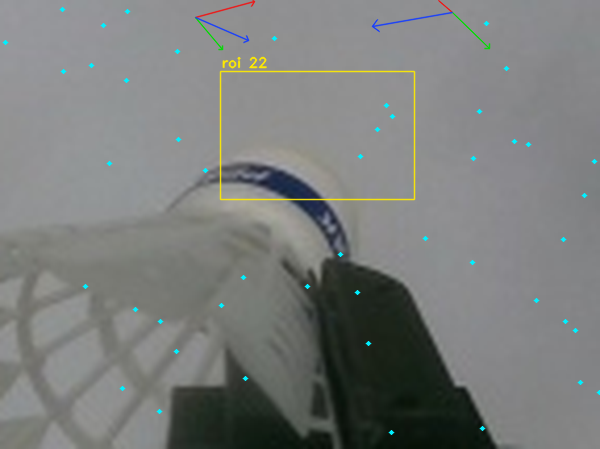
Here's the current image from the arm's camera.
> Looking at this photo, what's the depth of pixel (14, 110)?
12 inches
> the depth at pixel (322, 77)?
14 inches
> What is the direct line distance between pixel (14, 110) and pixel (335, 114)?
5 inches
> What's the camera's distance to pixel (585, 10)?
17 inches
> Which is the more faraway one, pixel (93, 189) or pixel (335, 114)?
pixel (335, 114)
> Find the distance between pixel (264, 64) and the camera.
14 inches
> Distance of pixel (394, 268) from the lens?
12 inches
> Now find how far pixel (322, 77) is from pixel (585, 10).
6 inches
